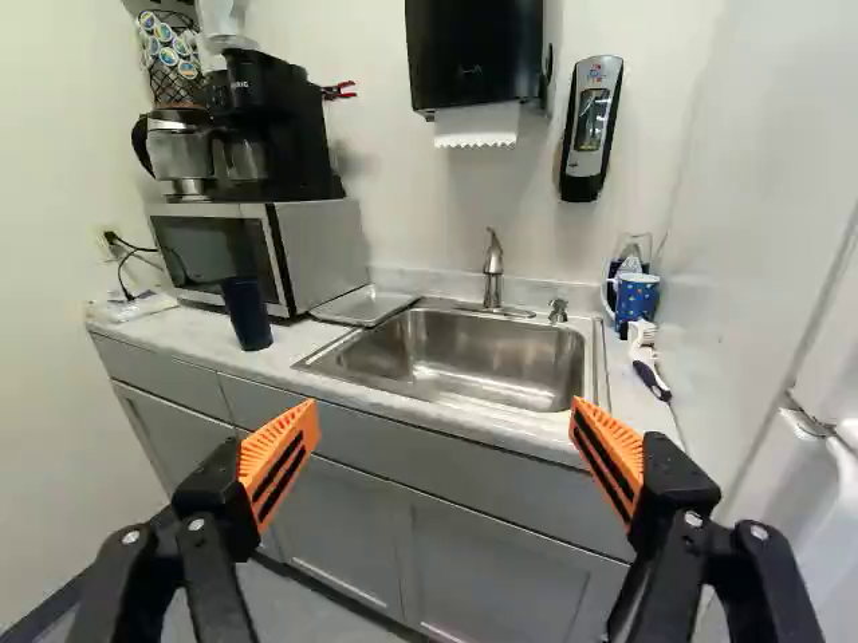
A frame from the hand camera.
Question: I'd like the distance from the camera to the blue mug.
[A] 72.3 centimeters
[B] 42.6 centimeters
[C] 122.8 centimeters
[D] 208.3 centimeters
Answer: [A] 72.3 centimeters

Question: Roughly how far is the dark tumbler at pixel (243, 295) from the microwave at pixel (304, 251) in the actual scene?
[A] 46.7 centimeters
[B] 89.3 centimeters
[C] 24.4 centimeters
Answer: [C] 24.4 centimeters

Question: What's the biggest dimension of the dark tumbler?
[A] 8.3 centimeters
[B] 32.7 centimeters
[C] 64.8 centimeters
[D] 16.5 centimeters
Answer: [D] 16.5 centimeters

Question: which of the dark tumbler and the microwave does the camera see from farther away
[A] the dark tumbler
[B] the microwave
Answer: [B] the microwave

